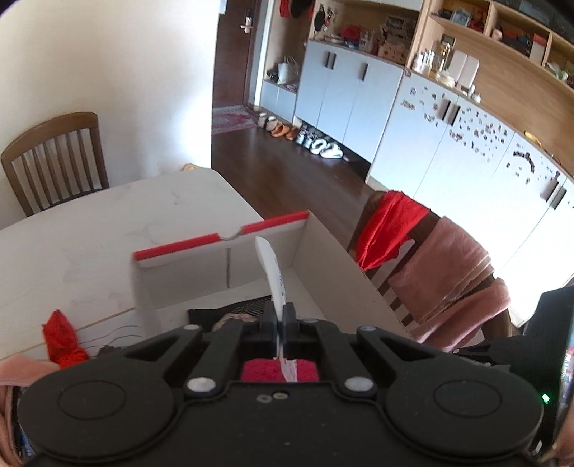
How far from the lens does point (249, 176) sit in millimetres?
1864

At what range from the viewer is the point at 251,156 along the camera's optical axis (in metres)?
2.075

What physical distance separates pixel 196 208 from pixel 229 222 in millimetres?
67

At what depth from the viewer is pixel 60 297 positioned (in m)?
0.274

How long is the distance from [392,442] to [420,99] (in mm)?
1823

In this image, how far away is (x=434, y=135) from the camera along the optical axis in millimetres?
1368

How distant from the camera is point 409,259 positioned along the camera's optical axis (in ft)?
1.779

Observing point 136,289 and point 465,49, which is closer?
point 136,289

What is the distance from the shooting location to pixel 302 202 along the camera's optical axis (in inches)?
68.46

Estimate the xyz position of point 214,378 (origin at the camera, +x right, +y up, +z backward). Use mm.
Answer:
(-18, -35, -62)

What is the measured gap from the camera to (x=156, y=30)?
707mm

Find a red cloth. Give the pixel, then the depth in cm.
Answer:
(61, 338), 21.0 cm

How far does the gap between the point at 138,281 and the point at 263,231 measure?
0.461 ft

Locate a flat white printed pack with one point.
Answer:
[274,273]

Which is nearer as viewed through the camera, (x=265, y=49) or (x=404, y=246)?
(x=404, y=246)

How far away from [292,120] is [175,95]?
1.716 meters

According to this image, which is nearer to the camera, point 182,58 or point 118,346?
point 118,346

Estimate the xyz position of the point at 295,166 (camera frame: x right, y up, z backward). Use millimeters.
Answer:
(106, 608, -2056)

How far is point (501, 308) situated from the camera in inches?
13.45
